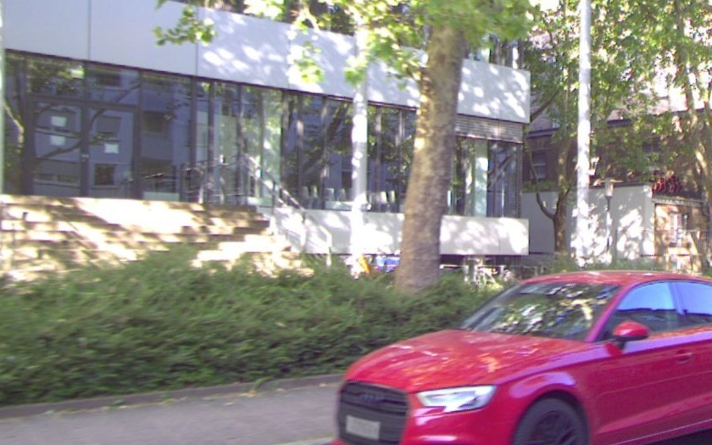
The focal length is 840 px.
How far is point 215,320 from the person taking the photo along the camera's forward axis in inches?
354

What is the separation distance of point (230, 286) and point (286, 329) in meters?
1.08

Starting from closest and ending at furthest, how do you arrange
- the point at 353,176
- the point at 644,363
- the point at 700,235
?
the point at 644,363
the point at 353,176
the point at 700,235

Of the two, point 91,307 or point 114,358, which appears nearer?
point 114,358

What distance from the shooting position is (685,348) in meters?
5.99

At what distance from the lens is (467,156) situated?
26.5 metres

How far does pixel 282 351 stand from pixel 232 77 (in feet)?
47.4

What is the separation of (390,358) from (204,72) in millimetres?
17325

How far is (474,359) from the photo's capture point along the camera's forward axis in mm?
5278

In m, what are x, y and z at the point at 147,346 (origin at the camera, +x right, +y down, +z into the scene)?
(-1.92, 1.13, 8.34)

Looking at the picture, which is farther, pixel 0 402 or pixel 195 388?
pixel 195 388

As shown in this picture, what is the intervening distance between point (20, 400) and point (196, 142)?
51.4ft

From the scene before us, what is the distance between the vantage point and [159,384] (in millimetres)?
8224

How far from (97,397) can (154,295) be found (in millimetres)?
1577

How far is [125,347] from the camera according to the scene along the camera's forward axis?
26.9ft

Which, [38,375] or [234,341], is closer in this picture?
[38,375]

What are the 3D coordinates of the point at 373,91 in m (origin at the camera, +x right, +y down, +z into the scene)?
(0.58, -3.60, 24.48)

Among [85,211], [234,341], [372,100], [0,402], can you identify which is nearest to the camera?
[0,402]

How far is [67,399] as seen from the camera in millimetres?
7738

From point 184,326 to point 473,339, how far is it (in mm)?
3919

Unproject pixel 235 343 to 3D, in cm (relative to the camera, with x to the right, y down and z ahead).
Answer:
(-118, 118, 878)

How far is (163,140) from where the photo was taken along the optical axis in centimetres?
3029

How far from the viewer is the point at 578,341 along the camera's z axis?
552 cm
